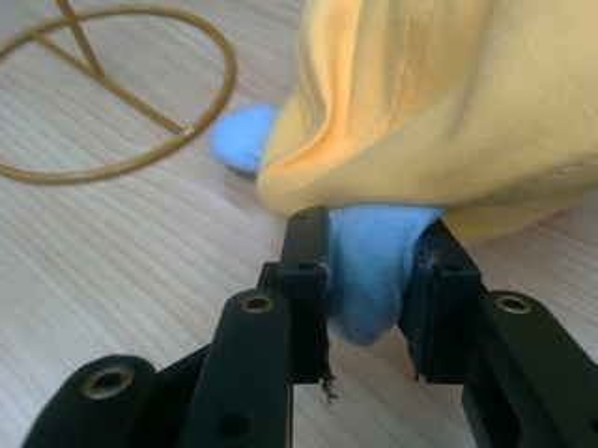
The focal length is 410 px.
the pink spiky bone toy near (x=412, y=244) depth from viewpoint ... no pink spiky bone toy in this image
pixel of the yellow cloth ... (x=524, y=103)
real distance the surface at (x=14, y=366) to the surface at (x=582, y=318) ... 23 centimetres
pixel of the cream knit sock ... no cream knit sock visible
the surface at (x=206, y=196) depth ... 20 centimetres
